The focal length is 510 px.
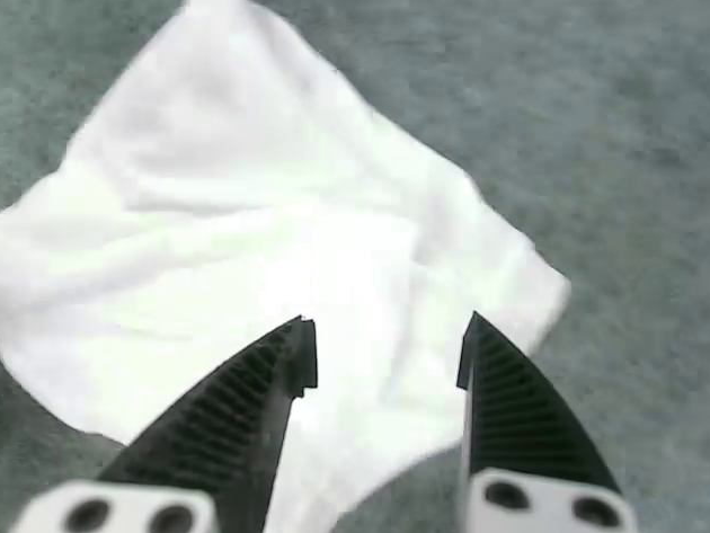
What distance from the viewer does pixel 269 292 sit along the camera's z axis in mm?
203

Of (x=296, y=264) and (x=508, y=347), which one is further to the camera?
(x=296, y=264)

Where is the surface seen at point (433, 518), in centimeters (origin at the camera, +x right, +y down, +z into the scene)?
(3.6, 11.5, 23.6)

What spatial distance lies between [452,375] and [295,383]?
111 mm

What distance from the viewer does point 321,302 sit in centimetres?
20.6

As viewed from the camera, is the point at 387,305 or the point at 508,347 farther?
the point at 387,305

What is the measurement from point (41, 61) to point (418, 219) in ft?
0.48

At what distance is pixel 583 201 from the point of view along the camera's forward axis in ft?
0.68

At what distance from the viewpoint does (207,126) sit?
7.39 inches

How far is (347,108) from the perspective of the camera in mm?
191

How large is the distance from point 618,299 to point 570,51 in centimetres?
10.2

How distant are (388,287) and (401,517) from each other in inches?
4.27

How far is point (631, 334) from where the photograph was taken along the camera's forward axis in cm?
22.2

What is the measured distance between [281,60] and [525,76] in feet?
0.30

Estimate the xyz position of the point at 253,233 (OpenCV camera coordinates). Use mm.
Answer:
(-40, -13, 198)

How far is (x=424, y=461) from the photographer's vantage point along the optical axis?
22.8cm

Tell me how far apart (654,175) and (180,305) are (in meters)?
0.20

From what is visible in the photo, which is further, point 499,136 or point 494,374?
point 499,136

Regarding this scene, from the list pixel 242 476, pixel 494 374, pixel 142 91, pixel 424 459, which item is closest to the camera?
pixel 242 476

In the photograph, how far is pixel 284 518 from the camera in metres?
0.23

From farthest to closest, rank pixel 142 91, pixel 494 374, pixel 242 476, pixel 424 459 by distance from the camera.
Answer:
pixel 424 459 > pixel 142 91 > pixel 494 374 > pixel 242 476

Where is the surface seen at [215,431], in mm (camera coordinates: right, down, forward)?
(-25, 29, 92)

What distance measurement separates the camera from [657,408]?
9.12 inches
